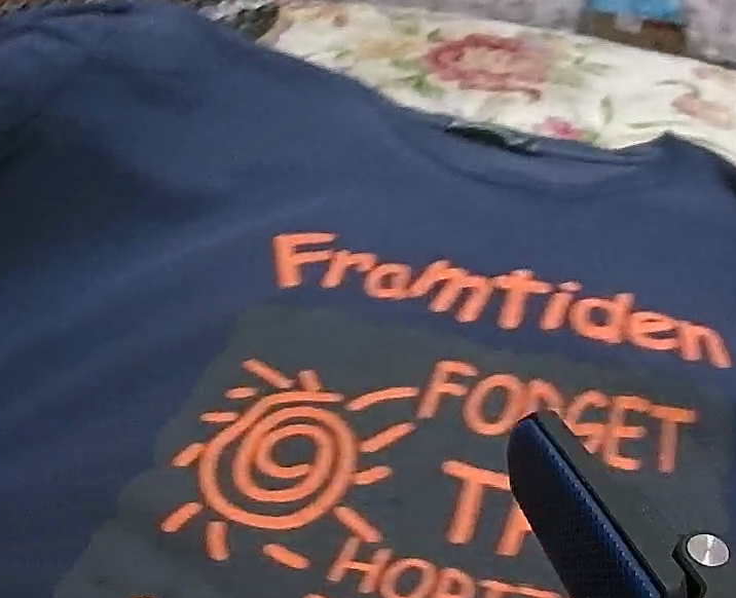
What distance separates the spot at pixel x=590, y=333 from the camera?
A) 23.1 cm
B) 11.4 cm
A) 23.1 cm
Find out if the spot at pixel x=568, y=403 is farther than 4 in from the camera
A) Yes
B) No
A) Yes
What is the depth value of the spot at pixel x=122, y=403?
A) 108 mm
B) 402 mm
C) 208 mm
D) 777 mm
C) 208 mm
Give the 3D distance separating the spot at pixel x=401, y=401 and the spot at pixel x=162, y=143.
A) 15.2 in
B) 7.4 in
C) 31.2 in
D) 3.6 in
B) 7.4 in
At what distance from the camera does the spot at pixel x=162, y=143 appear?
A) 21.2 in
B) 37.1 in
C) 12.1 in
C) 12.1 in
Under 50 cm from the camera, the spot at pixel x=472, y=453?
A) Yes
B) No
A) Yes
